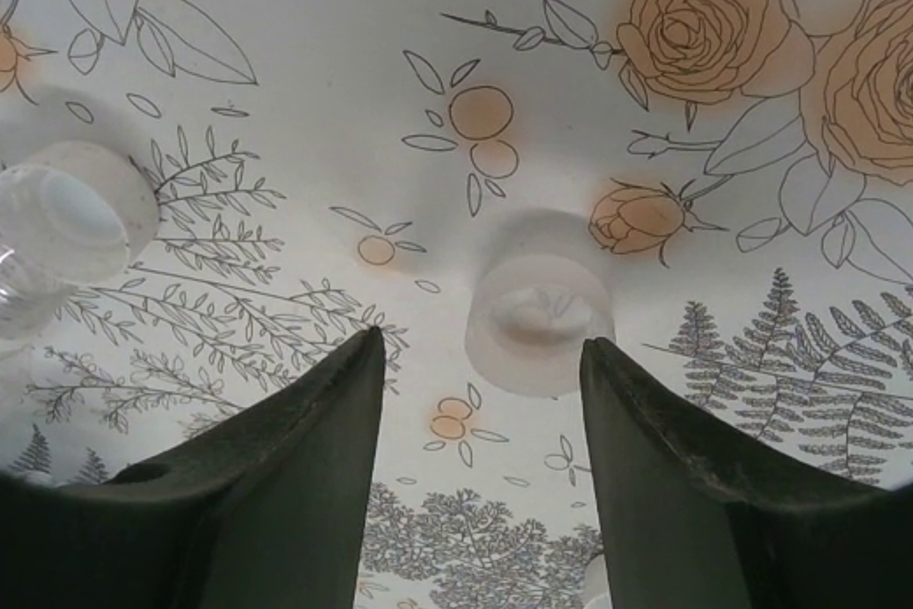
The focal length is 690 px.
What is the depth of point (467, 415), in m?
0.18
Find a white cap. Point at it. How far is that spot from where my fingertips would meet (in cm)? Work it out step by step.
Where the fingertips would meet: pixel (479, 346), depth ≈ 14.9 cm
White cap: pixel (72, 207), depth ≈ 15.4 cm
Forward = object depth - fingertip depth = 15.4 - 14.9 = 0.5 cm
Right of the fingertips ≈ -9.2 cm
Down from the fingertips ≈ -3.0 cm
Distance = √(forward² + right² + down²) = √(0.5² + (-9.2)² + (-3.0)²) = 9.7 cm
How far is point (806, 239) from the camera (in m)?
0.14
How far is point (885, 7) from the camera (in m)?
0.11
